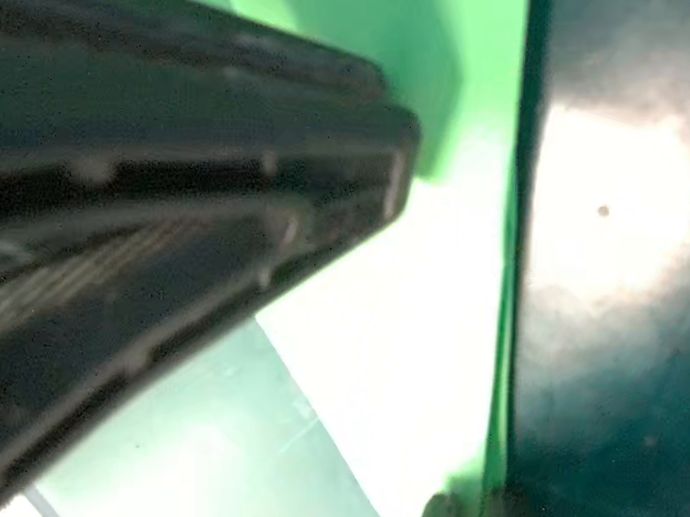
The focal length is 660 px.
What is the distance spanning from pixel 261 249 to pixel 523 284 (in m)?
0.03

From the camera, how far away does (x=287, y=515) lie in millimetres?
146

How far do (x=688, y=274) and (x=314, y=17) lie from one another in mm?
54

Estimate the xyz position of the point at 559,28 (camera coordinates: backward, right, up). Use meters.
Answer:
(-0.062, 0.022, 0.022)

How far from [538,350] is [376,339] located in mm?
26

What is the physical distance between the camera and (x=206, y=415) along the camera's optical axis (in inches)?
6.02

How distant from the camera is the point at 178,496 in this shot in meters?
0.18

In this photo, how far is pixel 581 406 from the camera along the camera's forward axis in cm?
8.1

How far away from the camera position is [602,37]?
0.196ft

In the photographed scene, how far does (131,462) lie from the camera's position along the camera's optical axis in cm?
19.2

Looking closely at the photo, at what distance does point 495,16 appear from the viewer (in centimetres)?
6.6

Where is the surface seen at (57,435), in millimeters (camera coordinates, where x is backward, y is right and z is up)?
(-70, -26, -15)

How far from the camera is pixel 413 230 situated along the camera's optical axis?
0.283ft

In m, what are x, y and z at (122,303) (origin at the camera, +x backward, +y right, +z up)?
(-0.069, -0.020, -0.003)

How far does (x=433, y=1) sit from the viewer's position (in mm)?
70
